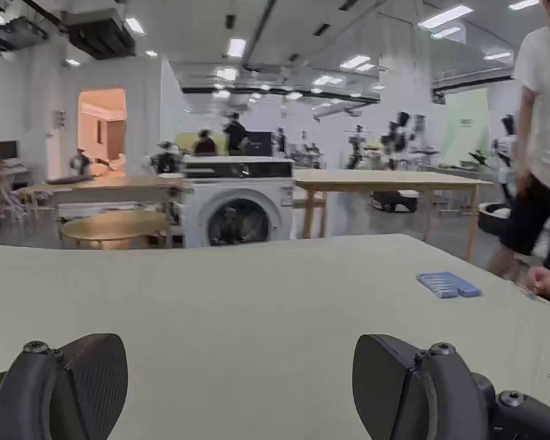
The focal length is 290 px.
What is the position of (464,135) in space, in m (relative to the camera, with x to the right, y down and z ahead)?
(3.307, -1.382, 4.171)

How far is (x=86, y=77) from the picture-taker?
192.69 inches

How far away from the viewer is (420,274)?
29.53 inches

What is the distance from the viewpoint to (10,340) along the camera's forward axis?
34.3cm

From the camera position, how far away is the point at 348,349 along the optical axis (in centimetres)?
46.5

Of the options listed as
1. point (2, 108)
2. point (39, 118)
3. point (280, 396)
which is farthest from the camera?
point (39, 118)

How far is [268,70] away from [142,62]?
381.9 centimetres

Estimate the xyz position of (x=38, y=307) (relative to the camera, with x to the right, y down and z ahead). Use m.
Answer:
(-0.512, 0.203, 0.468)

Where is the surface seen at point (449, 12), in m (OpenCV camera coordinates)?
(3.037, -3.338, 3.417)

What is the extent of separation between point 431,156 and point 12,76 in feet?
26.266

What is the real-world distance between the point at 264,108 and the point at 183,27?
11.888 ft

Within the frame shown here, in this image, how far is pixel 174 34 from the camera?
23.260 ft

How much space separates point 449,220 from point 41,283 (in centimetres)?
475.7

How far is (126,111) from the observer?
17.517 ft

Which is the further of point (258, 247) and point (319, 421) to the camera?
point (258, 247)

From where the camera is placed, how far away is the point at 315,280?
0.740m

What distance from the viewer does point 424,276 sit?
735 mm

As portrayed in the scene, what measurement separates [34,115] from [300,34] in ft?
25.645

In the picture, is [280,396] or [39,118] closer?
[280,396]

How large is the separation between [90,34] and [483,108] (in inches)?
274.85

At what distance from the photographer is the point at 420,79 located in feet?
18.922

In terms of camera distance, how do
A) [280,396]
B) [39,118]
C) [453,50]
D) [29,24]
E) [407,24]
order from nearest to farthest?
1. [280,396]
2. [29,24]
3. [39,118]
4. [407,24]
5. [453,50]
